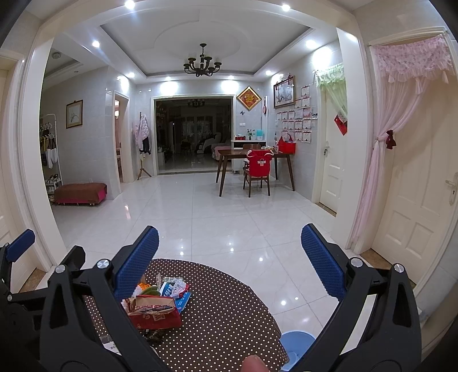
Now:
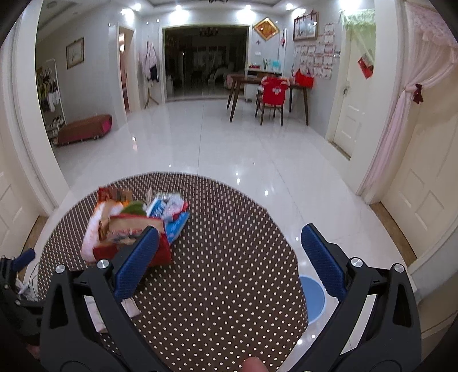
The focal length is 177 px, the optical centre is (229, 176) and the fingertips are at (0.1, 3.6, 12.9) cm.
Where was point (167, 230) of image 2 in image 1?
[176, 304]
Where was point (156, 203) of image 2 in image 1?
[165, 286]
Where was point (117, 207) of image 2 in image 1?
[138, 289]
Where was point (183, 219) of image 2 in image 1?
[186, 296]
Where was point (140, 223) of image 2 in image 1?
[158, 300]
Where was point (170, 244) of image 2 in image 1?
[179, 313]
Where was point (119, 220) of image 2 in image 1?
[142, 298]
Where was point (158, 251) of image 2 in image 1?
[172, 318]
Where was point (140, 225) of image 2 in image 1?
[158, 302]
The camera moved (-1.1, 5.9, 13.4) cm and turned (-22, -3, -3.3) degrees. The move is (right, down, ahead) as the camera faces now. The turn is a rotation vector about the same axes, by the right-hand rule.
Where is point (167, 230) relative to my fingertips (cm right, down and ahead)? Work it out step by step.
In image 1: (176, 304)
Lens distortion: too large to triangulate
Depth by eye ≈ 28.9 cm
Right of the camera ≈ -11.0 cm
Down from the camera ≈ 9.5 cm
From the fingertips = (right, down, depth) - fingertips = (-11.0, 9.5, 28.9) - (0.1, 3.6, 12.9) = (-11.1, 5.9, 16.0) cm
Between the fingers? no
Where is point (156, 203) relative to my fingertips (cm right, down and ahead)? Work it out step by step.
In image 1: (165, 286)
Lens distortion: too large to triangulate
Depth by eye ≈ 32.2 cm
Right of the camera ≈ -14.3 cm
Down from the camera ≈ 5.3 cm
From the fingertips = (right, down, depth) - fingertips = (-14.3, 5.3, 32.2) - (0.1, 3.6, 12.9) = (-14.4, 1.7, 19.3) cm
Between the fingers? no
